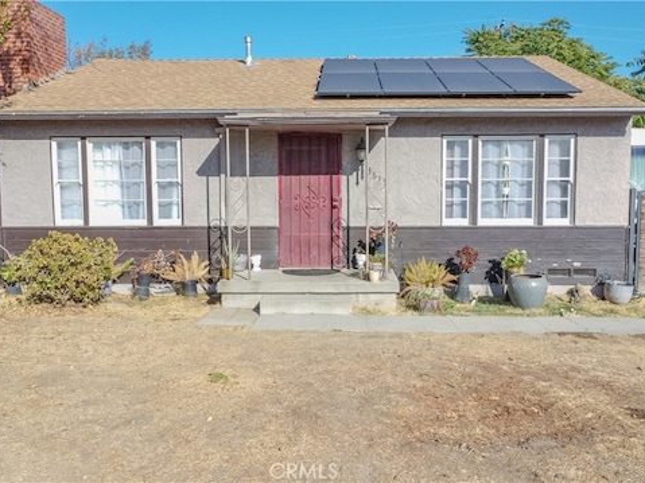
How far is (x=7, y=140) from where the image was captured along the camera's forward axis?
10.6m

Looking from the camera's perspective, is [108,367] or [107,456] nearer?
[107,456]

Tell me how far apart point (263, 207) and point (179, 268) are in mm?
1785

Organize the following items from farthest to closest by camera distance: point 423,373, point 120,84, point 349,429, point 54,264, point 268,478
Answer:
point 120,84 > point 54,264 > point 423,373 > point 349,429 > point 268,478

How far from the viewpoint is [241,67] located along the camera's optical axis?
12.9m

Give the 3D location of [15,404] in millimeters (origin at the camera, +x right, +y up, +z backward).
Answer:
(-2724, -1446, -5334)

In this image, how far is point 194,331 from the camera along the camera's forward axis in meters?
8.08

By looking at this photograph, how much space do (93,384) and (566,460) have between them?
14.2 ft

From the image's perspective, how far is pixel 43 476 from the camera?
158 inches

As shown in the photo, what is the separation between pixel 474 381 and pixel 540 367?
970mm

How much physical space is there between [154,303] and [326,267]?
3026 millimetres

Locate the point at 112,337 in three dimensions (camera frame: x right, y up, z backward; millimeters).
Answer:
(-2723, -1239, -7784)

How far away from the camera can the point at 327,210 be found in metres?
10.6

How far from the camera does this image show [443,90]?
34.4 feet

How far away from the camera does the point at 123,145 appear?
10.7m

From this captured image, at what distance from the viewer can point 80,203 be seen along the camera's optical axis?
425 inches

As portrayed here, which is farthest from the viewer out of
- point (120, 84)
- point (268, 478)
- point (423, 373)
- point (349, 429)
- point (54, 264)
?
point (120, 84)

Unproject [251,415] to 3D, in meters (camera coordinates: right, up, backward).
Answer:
(-0.60, -1.47, -5.08)

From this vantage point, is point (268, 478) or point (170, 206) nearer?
point (268, 478)

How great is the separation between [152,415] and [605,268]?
837 centimetres

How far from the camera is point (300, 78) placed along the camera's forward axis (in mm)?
12152

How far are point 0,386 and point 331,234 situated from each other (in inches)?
239

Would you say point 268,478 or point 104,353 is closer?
point 268,478
